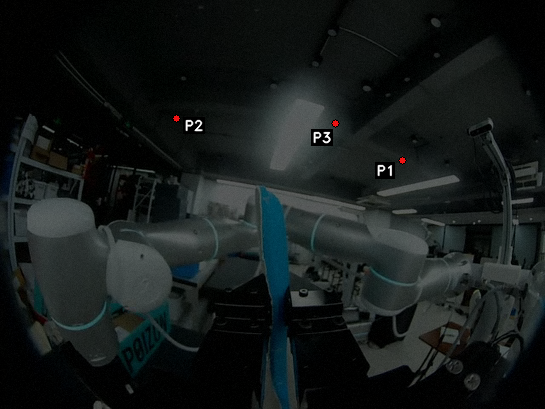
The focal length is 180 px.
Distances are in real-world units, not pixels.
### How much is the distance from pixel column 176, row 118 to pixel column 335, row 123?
The estimated distance from pixel column 335, row 123 to pixel column 176, row 118 is 3.04 m.

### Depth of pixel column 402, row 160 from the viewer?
The estimated depth of pixel column 402, row 160 from the camera is 2.68 m.

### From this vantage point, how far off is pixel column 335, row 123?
The range from the camera to pixel column 335, row 123 is 2.45 m.

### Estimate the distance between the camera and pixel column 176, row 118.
The camera sees pixel column 176, row 118 at a depth of 2.89 m.

